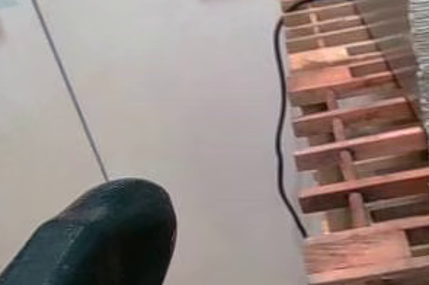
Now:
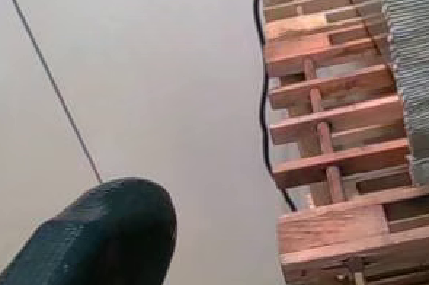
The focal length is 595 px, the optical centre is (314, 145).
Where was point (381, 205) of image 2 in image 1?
[404, 231]
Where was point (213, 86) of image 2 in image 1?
[231, 113]
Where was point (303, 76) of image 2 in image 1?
[325, 106]
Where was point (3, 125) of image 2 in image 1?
[25, 145]
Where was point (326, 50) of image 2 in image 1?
[347, 82]
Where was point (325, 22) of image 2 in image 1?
[346, 55]
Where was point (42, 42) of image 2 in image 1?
[69, 66]
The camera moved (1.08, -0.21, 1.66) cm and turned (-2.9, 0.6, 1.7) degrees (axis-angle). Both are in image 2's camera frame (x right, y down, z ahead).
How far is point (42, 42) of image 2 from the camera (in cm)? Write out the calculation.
In image 1: (69, 66)
Lens distortion: small
With the camera's turn undone = (69, 66) rotated by (2.9, -0.6, -1.7) degrees = (57, 42)
Disparity in x = 57 − 42 = 15 px
Pixels from centre = 57 − 314 = -257 px
Depth = (focal length × move right − pixels from centre × move ahead) / disparity = (595 × 1.08 − (-257) × 1.66) / 15 = (642.6 − (-426.62)) / 15 = 1069.22 / 15 = 71.3 cm
